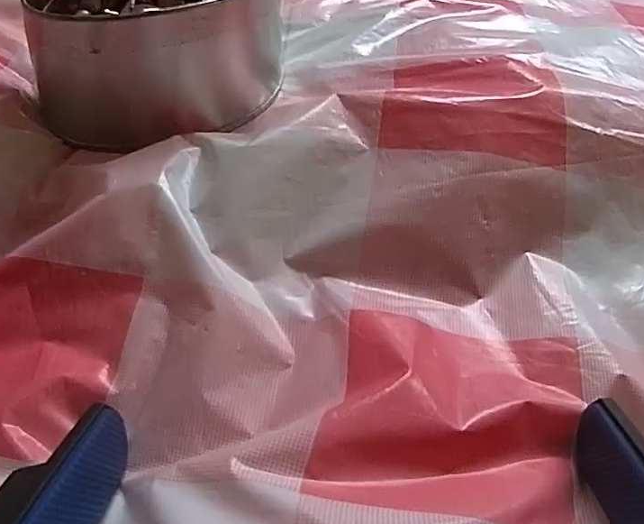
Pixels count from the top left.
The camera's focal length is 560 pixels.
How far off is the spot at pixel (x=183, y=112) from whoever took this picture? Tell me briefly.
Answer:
0.169 m from the camera.
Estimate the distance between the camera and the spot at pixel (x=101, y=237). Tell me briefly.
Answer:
The spot at pixel (x=101, y=237) sits about 0.137 m away.
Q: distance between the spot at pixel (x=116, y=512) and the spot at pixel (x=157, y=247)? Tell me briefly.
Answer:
It comes to 0.067 m.
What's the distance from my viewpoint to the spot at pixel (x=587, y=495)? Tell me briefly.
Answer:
0.092 m or so.
